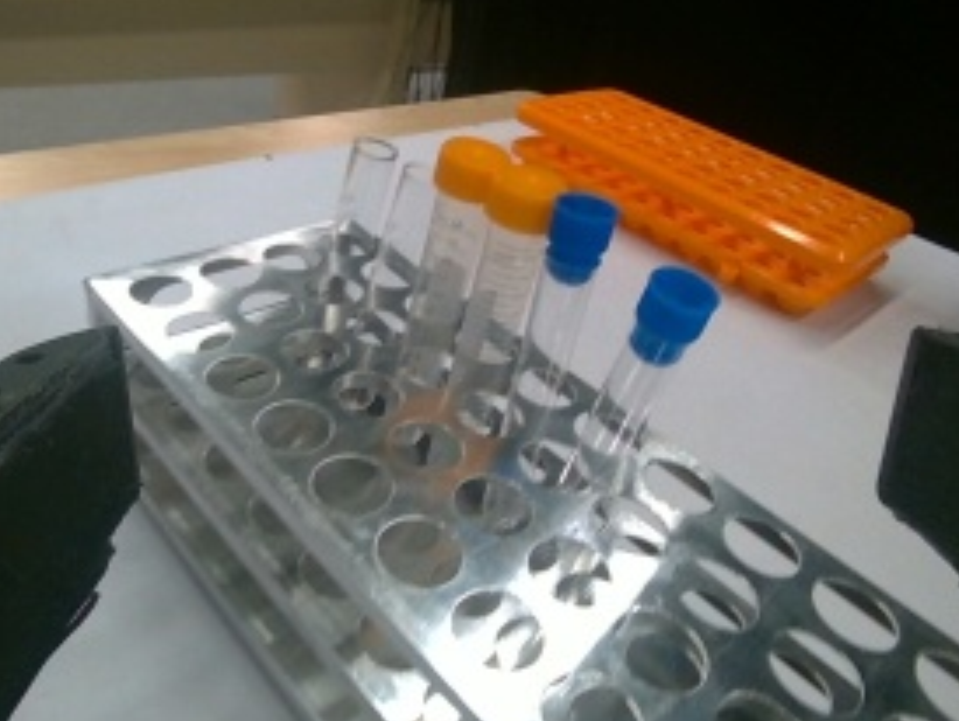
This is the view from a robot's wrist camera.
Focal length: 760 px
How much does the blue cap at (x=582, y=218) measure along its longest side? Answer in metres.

That's around 0.022 m.

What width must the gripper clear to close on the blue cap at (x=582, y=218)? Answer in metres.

I'd estimate 0.014 m.

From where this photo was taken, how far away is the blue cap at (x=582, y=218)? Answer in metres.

Close to 0.184 m.

